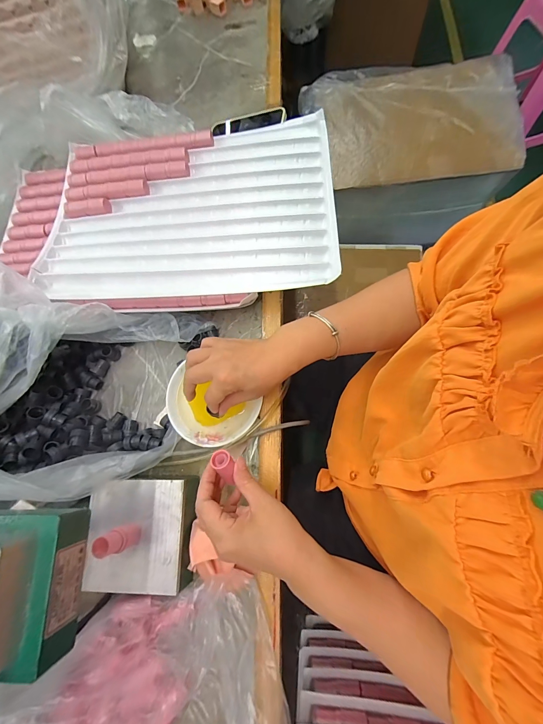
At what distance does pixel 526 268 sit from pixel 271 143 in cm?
46.0

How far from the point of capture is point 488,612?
177 mm

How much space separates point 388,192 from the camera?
0.823 metres

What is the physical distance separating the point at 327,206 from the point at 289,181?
78mm

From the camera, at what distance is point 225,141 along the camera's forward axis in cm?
52.5

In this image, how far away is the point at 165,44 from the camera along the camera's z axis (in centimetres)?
72.0

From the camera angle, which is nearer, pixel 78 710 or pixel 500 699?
pixel 500 699

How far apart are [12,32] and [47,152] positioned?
0.171m

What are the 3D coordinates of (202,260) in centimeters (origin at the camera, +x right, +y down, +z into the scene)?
(-10.1, -14.7, 44.7)

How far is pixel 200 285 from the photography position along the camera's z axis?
0.428m

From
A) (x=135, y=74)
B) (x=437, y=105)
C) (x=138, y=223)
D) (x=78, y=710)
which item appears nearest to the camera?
(x=78, y=710)

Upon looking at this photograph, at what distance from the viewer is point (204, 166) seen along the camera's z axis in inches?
20.09

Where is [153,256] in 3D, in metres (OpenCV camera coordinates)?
(-0.175, -0.156, 0.455)

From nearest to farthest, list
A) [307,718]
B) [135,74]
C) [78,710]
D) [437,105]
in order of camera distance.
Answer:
[78,710] → [307,718] → [135,74] → [437,105]

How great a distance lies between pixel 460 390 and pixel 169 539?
0.350 meters

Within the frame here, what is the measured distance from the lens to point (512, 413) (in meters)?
0.166

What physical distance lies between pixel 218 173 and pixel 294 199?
136 mm

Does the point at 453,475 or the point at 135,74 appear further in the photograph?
the point at 135,74

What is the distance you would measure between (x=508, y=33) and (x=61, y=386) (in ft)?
5.619

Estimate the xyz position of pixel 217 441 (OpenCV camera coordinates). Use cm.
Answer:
(-7.2, 10.6, 40.9)

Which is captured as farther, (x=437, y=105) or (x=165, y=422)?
(x=437, y=105)

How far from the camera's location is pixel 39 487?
0.330m

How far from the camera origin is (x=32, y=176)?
0.559 metres
